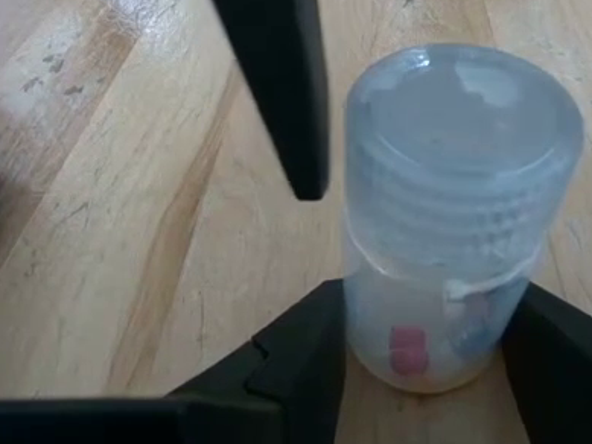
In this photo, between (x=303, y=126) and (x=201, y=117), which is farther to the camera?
(x=201, y=117)

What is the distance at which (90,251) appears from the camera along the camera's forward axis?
139mm

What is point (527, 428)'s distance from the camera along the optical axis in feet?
0.279

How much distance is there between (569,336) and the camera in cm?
7.0

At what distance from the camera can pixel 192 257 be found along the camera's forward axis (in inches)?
5.21

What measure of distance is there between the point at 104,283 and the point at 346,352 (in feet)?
0.211

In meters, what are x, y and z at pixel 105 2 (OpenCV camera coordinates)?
(-0.082, -0.096, 0.228)

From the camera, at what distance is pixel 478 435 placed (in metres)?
0.094

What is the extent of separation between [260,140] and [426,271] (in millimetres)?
100

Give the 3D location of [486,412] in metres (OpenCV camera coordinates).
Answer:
(0.039, 0.039, 0.096)

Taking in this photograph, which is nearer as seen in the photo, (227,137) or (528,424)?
(528,424)

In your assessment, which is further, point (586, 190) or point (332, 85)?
point (332, 85)

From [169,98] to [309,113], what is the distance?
12.2 centimetres

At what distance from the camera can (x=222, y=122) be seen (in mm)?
165

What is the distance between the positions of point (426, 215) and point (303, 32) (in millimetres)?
28

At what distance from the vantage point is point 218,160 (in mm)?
154

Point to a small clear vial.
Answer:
(451,212)

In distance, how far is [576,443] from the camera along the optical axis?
6.8 centimetres
